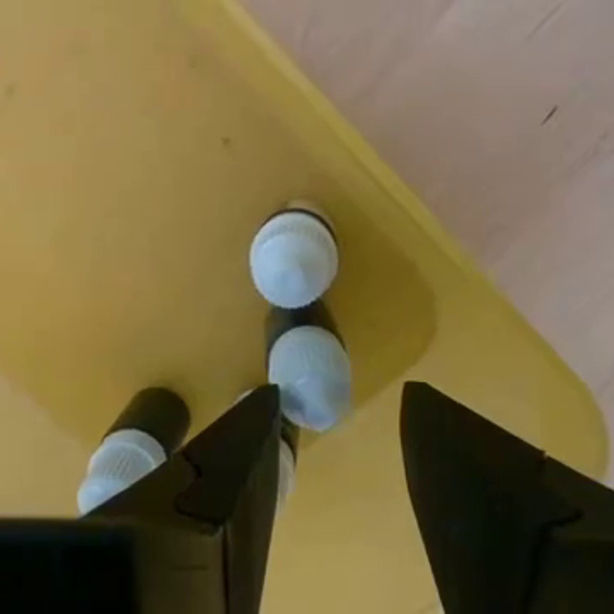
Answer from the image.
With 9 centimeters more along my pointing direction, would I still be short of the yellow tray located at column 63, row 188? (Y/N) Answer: N.
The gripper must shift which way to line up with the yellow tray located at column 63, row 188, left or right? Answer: Left.
